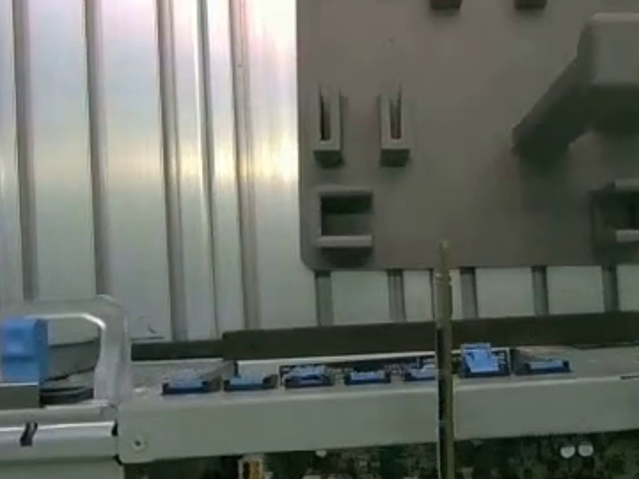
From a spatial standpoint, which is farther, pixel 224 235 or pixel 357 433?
pixel 224 235

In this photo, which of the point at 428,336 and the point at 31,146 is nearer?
the point at 428,336

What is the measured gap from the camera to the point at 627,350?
12.14 inches

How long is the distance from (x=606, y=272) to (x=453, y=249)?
0.086 m

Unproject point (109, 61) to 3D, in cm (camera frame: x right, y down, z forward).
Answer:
(-11.4, -9.8, 40.7)

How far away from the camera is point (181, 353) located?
383 millimetres

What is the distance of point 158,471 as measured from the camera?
0.252m

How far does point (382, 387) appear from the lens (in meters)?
0.222

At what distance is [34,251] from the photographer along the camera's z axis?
400 mm

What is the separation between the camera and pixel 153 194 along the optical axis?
1.306 ft

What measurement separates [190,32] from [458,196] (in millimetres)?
174

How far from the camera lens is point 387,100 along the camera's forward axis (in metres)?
0.379

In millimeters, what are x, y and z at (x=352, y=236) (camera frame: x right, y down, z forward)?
(17, -1, 346)

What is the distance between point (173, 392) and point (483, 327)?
183 mm

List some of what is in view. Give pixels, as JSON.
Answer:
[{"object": "ram", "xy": [446, 375]}]

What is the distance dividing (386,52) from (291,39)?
53 millimetres

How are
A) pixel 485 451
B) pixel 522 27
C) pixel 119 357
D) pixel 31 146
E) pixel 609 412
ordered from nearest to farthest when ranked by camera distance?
pixel 609 412 → pixel 119 357 → pixel 485 451 → pixel 522 27 → pixel 31 146

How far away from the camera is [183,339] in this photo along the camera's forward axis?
38.9 cm
